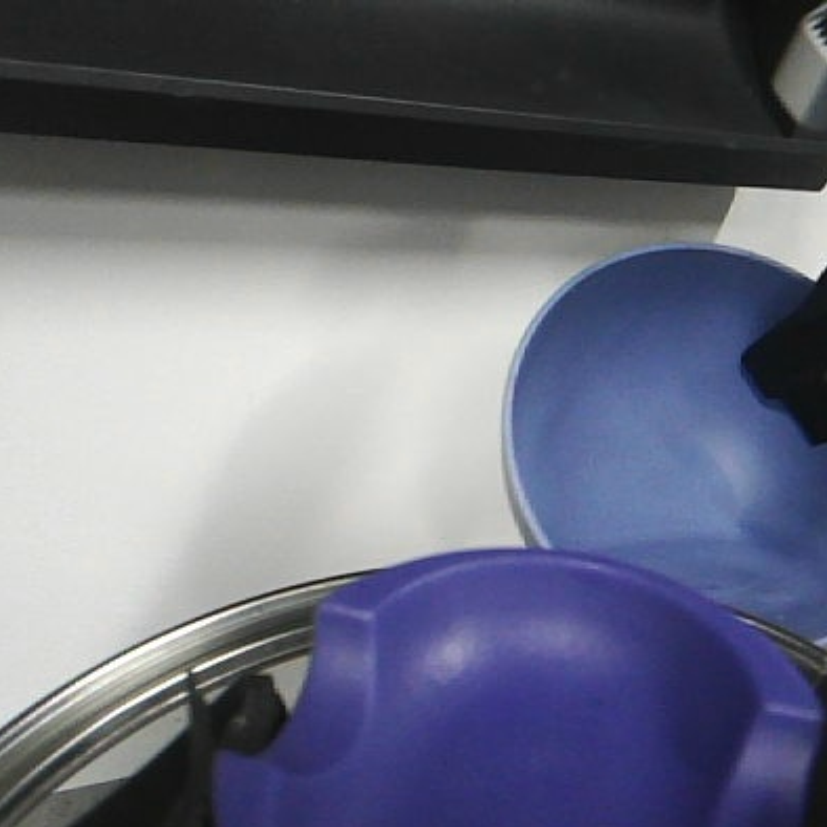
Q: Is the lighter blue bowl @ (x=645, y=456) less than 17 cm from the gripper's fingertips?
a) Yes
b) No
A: b) No
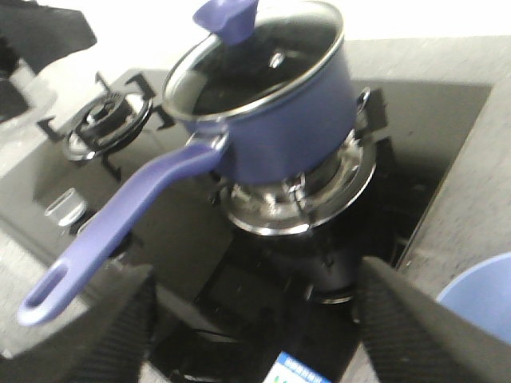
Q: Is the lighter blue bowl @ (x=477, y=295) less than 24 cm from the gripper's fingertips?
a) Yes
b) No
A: a) Yes
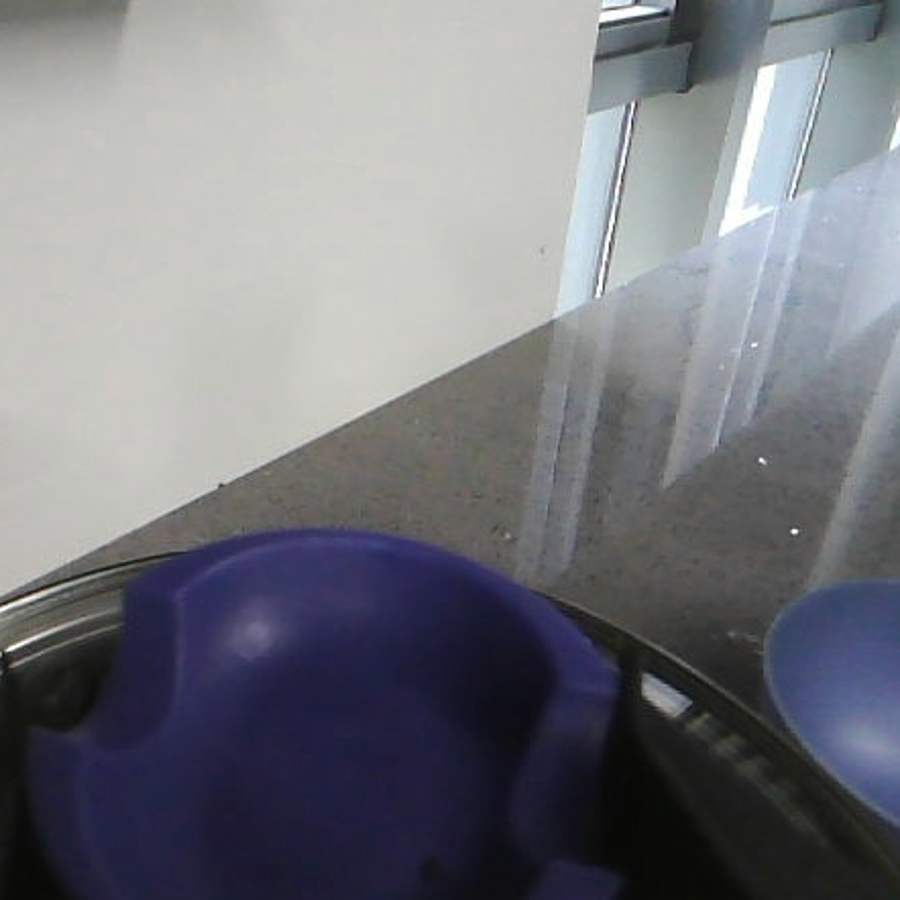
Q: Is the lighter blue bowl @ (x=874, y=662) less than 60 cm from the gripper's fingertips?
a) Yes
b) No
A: a) Yes
